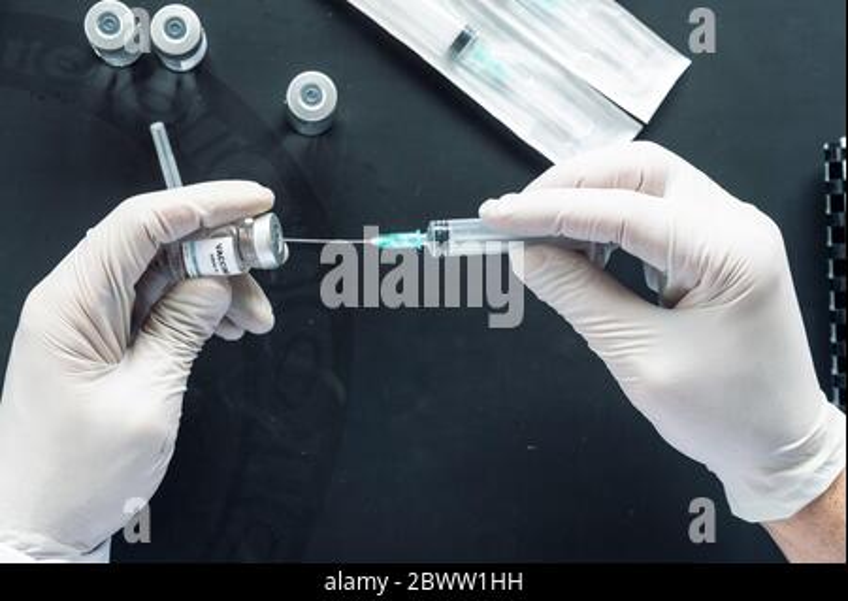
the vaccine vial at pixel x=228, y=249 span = 4.5cm
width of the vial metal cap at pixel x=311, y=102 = 2.0cm
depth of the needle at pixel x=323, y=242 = 53.4cm
